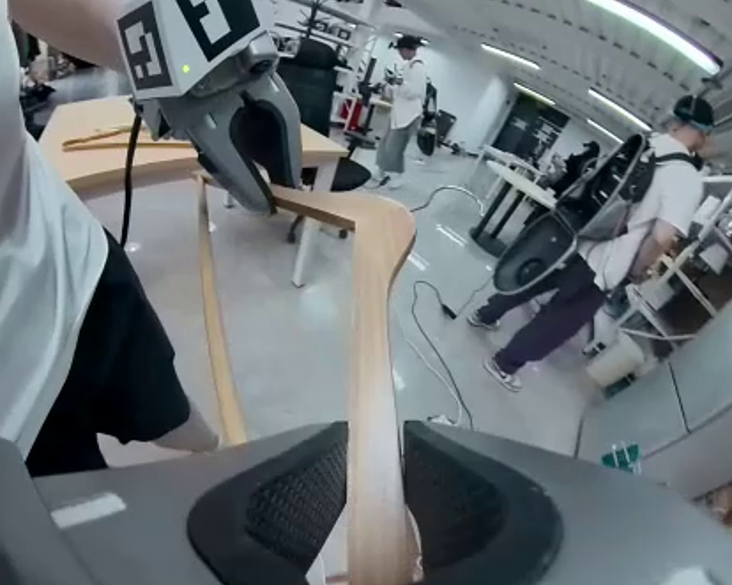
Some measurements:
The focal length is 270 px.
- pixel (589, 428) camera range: 1172 millimeters
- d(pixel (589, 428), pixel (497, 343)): 775 millimeters
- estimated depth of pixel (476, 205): 3589 millimeters
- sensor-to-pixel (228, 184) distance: 191 millimeters
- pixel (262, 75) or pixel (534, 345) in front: Pixel (262, 75)
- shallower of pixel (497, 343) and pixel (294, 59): Pixel (294, 59)
